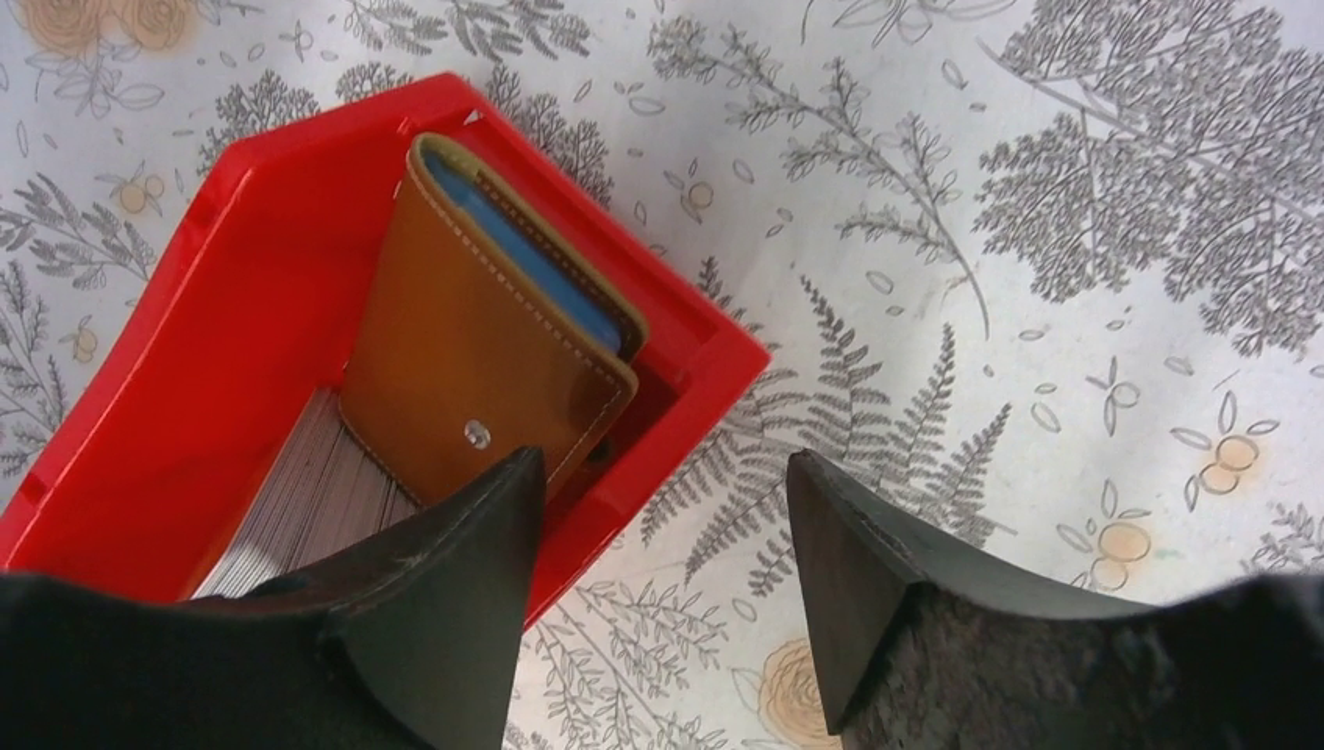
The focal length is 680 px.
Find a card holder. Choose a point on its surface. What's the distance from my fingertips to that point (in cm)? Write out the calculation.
Where the fingertips would meet: at (664, 466), depth: about 14.9 cm
Card holder: at (503, 336), depth: about 15.4 cm
Ahead = object depth - fingertip depth = 15.4 - 14.9 = 0.5 cm
Right of the fingertips: about -3.7 cm
Down from the fingertips: about -2.9 cm
Straight-line distance = sqrt(ahead^2 + right^2 + down^2) = sqrt(0.5^2 + (-3.7)^2 + (-2.9)^2) = 4.7 cm
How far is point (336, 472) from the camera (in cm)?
19.0
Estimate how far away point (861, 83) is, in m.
0.19
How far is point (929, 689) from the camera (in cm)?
6.7
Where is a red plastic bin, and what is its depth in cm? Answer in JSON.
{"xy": [139, 485], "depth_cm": 17.7}
